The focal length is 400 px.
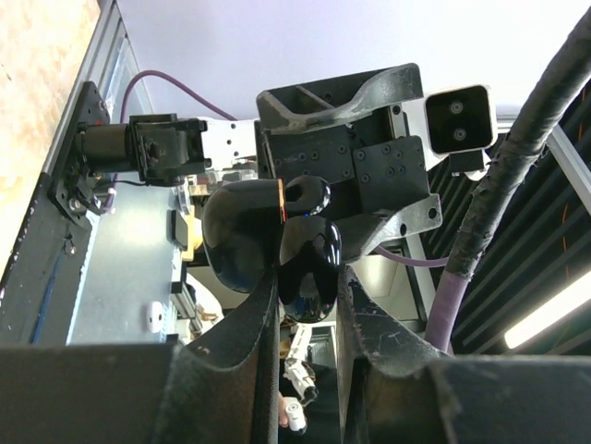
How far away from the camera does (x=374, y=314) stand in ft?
0.320

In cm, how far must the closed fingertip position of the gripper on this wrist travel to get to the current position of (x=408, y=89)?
15.0

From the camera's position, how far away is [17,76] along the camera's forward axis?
39.8cm

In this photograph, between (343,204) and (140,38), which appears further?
(140,38)

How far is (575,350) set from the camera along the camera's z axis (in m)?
2.550

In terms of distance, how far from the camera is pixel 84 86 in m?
0.537

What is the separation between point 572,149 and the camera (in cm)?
88.4

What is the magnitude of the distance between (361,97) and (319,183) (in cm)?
7.3

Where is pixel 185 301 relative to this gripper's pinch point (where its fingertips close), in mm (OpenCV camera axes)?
(-268, 169, 811)

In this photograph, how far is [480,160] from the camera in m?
0.265

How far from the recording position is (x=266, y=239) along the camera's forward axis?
137 mm

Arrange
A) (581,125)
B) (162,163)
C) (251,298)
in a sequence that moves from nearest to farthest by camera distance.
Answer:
(251,298)
(162,163)
(581,125)

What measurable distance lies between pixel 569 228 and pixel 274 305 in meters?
2.834

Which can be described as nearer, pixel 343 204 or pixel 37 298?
pixel 343 204

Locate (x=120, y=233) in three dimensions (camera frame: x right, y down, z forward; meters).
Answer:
(-0.274, 0.018, 0.637)

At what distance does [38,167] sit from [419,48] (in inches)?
27.08

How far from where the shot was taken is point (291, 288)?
0.425 ft

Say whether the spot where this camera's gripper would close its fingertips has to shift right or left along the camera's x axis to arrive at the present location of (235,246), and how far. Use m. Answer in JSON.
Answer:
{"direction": "left", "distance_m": 0.027}

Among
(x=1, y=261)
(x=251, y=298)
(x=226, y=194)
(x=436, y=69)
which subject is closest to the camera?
(x=251, y=298)

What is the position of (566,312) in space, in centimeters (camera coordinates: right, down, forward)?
(165.2, 54.9, 234.3)

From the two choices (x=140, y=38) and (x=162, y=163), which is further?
(x=140, y=38)

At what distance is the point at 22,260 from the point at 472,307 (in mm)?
3678

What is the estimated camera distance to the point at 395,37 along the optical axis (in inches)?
29.85

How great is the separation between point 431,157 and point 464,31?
611 mm

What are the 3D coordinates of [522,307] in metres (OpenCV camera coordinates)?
(1.720, 0.648, 2.937)

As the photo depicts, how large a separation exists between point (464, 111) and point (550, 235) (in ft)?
8.972

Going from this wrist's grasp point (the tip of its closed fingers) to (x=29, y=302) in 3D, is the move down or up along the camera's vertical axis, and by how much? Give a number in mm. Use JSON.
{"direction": "down", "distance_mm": 58}
